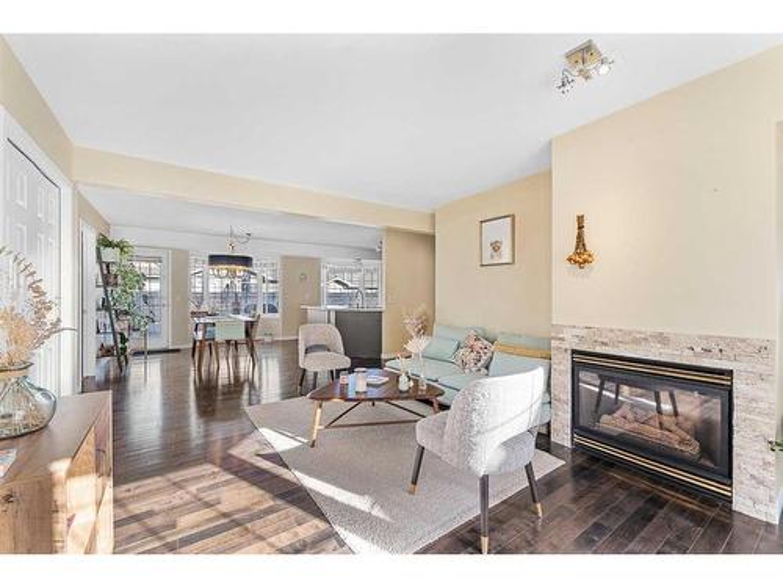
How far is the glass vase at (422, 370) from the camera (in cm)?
316.4
